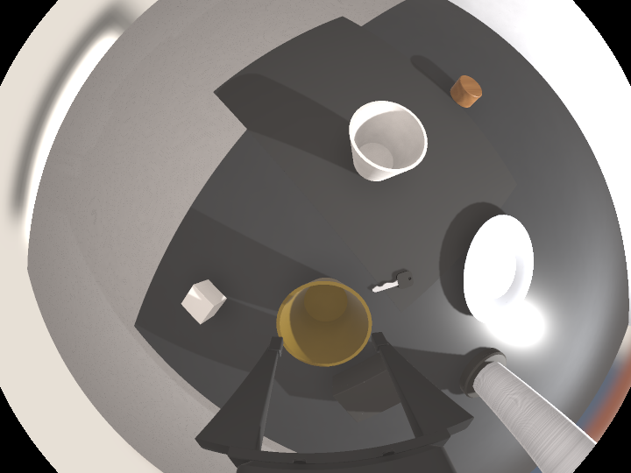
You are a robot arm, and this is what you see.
**how far do my fingers have to go to hit the cylinder, each way
Give it in cm. Leave out the unit. Count right and up and forward as positive.**
[20.5, 27.3, 9.0]

**Which is more near to the fingers, the cup at (386, 140) or the block at (203, 300)?**
block

**In 3D, how far are the fingertips from the cup at (324, 322), in cm? Leave out the unit.**
9.7

**How far to go forward till I'm level with the key, in cm? Leave out the unit.**
9.2

**Relative move from jaws to the point at (428, 257), in cm? Leave out the unit. Count right and up and forward as positive.**
[13.4, 3.8, 9.6]

